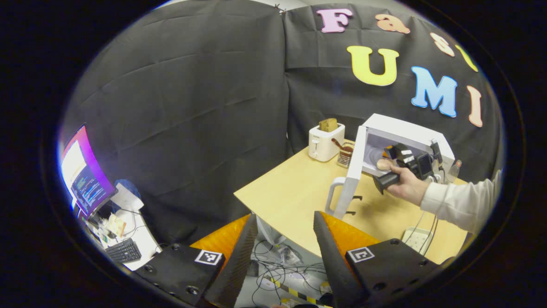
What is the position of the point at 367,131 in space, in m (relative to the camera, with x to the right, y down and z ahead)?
(0.395, -0.107, 0.532)

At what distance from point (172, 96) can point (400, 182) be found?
3.261 feet

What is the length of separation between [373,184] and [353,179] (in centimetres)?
40.0

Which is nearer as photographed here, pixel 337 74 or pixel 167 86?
pixel 167 86

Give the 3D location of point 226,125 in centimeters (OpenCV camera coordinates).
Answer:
(-29.7, -19.9, 87.4)

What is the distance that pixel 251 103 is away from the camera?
944 mm

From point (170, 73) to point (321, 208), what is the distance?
1005 millimetres

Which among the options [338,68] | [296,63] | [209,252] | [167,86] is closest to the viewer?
[209,252]

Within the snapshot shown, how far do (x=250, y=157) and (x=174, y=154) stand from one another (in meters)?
0.55

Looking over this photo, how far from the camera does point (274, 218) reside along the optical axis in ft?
1.59

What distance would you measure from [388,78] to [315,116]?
692 mm

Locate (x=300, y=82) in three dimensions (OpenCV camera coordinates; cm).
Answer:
(21.0, -66.1, 106.9)

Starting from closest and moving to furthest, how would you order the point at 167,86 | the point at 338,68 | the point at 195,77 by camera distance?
the point at 167,86
the point at 195,77
the point at 338,68

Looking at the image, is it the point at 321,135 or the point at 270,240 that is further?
the point at 270,240

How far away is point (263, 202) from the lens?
56.3 cm

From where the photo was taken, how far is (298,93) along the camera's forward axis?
1118mm

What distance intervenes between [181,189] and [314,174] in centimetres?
78.6

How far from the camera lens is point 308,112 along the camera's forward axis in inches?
45.39

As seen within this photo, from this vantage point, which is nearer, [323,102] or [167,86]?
[167,86]

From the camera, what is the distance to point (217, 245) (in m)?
0.08

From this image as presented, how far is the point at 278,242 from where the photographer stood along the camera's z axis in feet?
3.16

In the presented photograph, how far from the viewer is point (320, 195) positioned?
1.841 feet

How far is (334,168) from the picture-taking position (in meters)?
0.71
